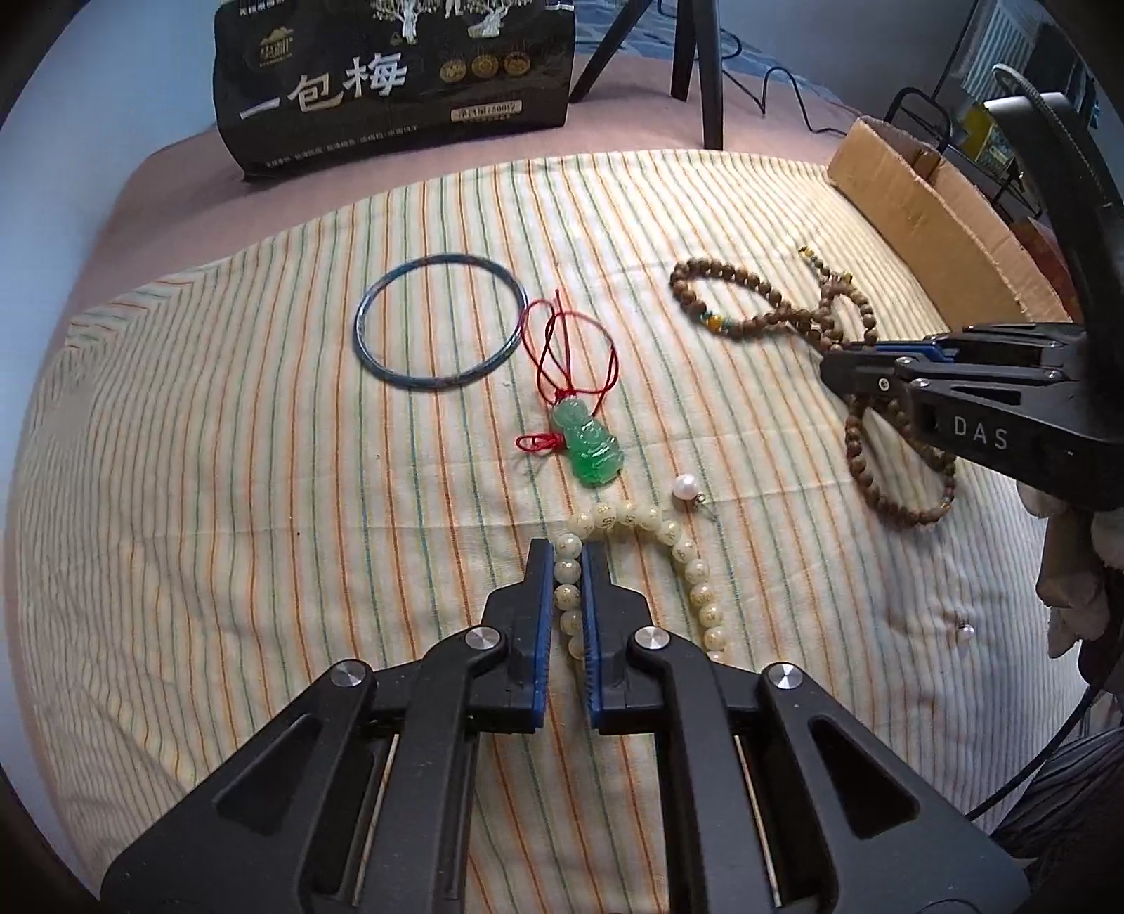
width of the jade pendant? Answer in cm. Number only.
1.5

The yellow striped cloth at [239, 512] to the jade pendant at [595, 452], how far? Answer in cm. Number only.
12.9

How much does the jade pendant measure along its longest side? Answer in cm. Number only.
3.1

